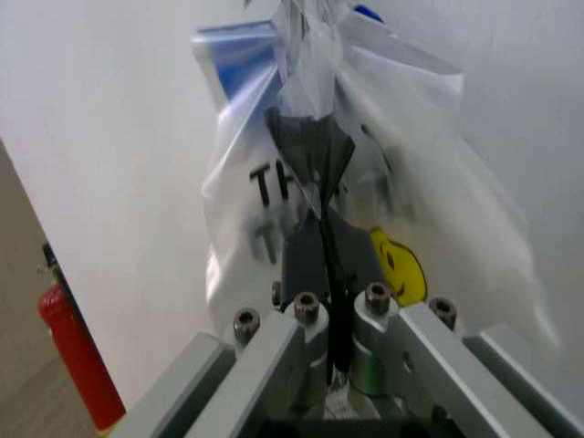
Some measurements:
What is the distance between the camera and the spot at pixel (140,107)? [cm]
around 43.9 centimeters
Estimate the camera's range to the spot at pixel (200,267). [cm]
around 48.0 centimeters
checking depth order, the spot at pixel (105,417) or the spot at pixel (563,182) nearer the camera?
the spot at pixel (563,182)
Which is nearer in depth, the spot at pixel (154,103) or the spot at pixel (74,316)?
the spot at pixel (154,103)
